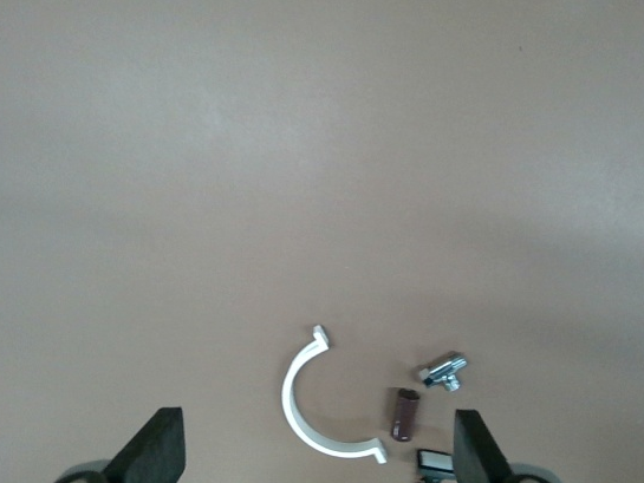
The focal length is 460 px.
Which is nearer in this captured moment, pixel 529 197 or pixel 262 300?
pixel 529 197

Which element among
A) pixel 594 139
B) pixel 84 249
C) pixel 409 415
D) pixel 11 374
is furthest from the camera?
pixel 11 374

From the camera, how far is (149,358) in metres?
0.618

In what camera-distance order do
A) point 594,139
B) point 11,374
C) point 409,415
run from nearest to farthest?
point 594,139, point 409,415, point 11,374

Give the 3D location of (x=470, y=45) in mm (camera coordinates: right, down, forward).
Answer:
(168, -221, 516)

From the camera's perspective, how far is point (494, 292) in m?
0.553

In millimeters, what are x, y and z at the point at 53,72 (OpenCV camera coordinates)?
(-322, -203, 576)

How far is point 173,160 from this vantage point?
22.63 inches

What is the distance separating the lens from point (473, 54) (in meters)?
0.517

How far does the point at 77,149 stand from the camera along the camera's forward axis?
0.586 meters

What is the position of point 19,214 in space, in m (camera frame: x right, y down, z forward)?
(-0.387, -0.034, 0.608)

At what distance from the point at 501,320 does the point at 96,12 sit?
2.002 ft

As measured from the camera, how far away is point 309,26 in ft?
1.750

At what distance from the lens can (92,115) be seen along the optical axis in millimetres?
578

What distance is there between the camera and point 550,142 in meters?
0.520

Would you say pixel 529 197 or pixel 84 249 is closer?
pixel 529 197

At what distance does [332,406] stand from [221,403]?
151 millimetres

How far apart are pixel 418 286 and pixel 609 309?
23.7 cm

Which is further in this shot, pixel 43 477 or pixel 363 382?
pixel 43 477

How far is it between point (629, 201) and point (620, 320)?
147 millimetres

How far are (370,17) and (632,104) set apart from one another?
31.4 cm

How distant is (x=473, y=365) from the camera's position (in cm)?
57.0

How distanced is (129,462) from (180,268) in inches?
19.50
